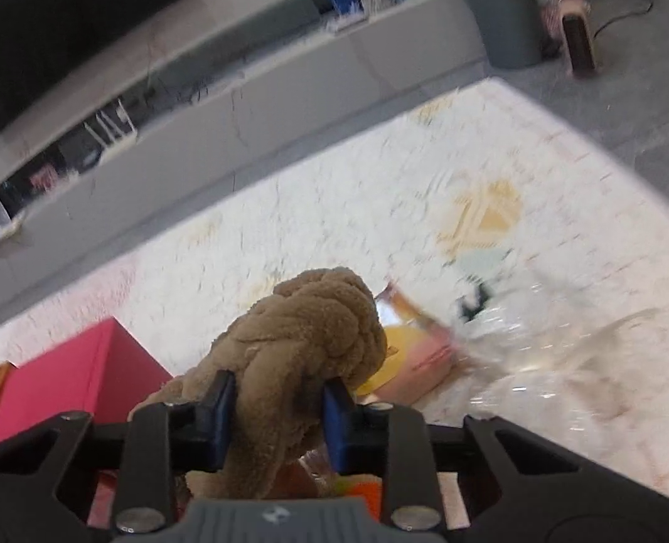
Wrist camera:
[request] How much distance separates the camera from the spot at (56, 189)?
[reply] It's roughly 186.2 centimetres from the lens.
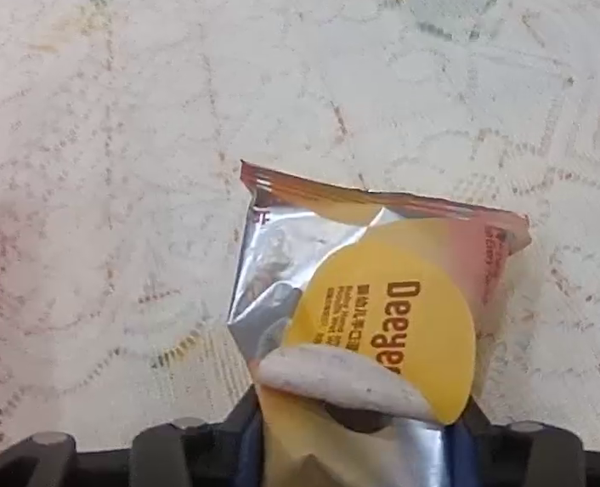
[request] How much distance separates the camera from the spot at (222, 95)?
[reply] It's roughly 27.2 centimetres from the lens.
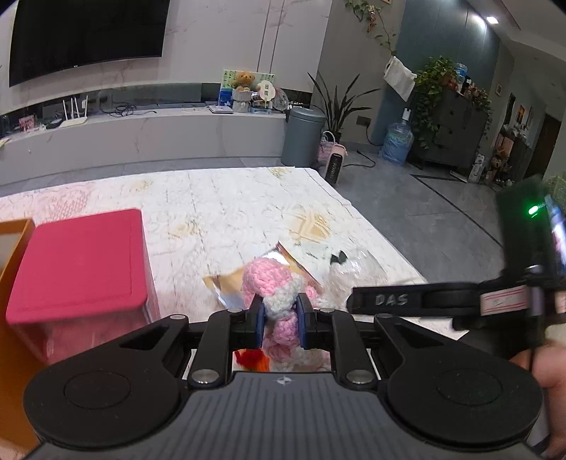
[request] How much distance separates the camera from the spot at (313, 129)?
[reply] It's roughly 158.6 centimetres from the lens.
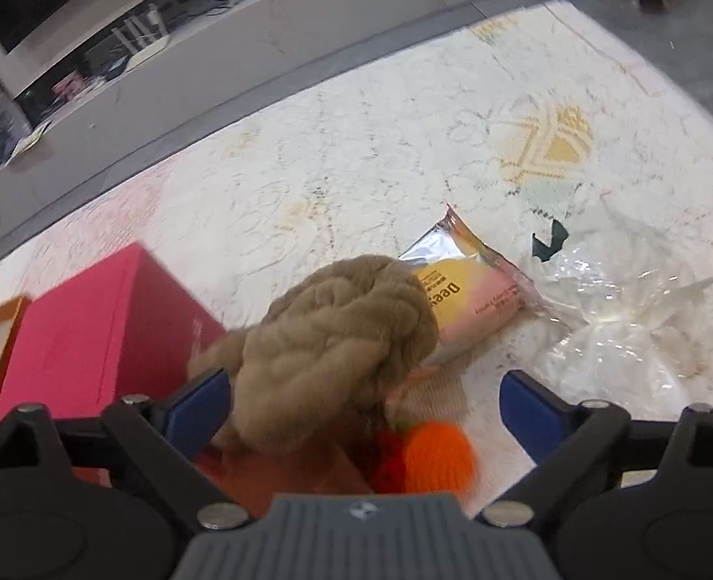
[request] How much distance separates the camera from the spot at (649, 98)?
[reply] It's roughly 32.6 centimetres from the lens.
